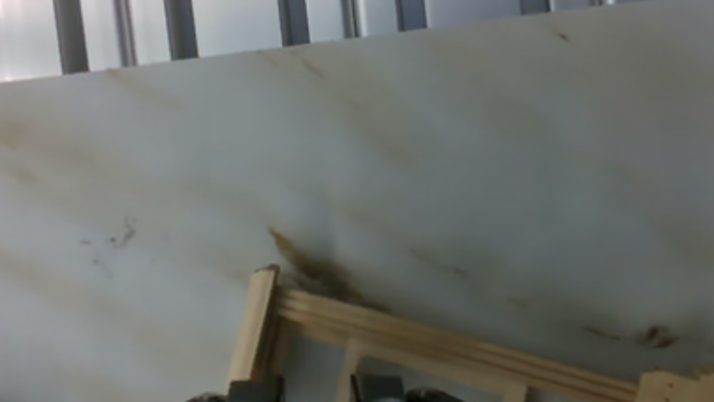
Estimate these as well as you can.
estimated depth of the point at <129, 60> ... 27.6cm
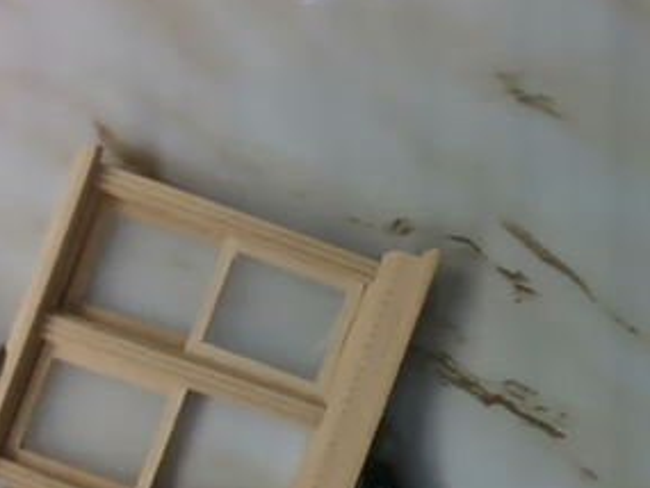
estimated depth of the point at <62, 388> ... 42.9cm
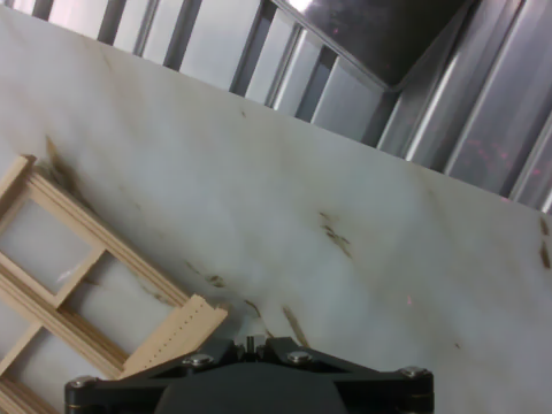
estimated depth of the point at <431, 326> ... 30.6cm
